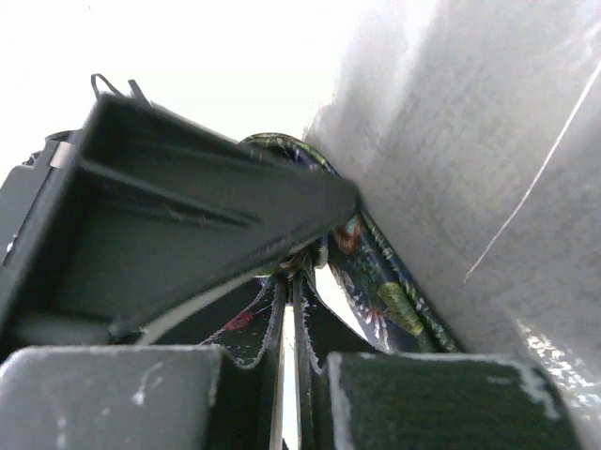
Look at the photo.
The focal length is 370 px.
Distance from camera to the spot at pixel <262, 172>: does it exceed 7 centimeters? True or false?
true
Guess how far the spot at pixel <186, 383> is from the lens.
about 3.2 centimeters
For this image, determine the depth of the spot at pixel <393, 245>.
about 11.9 centimeters
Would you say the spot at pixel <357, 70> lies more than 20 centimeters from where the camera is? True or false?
false
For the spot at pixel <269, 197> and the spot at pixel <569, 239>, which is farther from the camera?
the spot at pixel <269, 197>
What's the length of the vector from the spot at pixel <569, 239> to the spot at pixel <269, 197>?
about 7.3 centimeters
